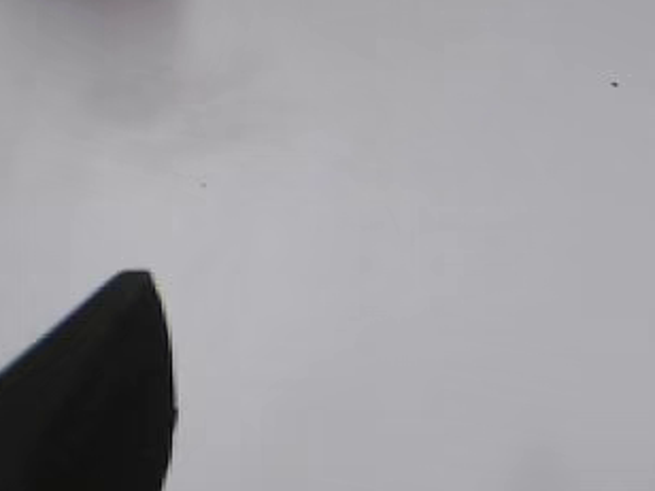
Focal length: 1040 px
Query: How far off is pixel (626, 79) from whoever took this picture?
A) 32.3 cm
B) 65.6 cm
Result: A
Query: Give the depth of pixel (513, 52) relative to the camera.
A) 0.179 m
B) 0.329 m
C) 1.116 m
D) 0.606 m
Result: B
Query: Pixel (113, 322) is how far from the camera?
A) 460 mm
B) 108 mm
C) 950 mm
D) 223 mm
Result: B
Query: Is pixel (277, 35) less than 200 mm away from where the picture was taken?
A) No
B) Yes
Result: A
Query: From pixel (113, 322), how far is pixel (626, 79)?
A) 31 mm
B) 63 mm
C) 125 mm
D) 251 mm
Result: D
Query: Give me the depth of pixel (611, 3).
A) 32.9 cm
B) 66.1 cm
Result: A
